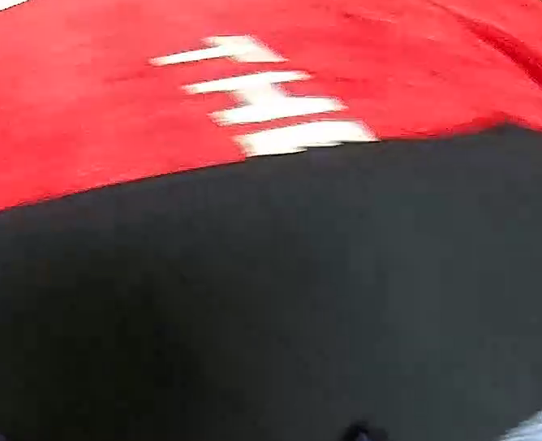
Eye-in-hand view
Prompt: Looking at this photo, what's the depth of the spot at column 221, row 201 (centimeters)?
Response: 13.8 centimeters

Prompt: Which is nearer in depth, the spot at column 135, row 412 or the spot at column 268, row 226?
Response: the spot at column 135, row 412

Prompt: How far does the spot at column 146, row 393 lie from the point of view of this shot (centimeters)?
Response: 10.9 centimeters

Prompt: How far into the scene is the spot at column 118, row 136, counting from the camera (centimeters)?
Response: 18.4 centimeters

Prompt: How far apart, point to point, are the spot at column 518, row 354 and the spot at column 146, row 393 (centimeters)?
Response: 10.3 centimeters

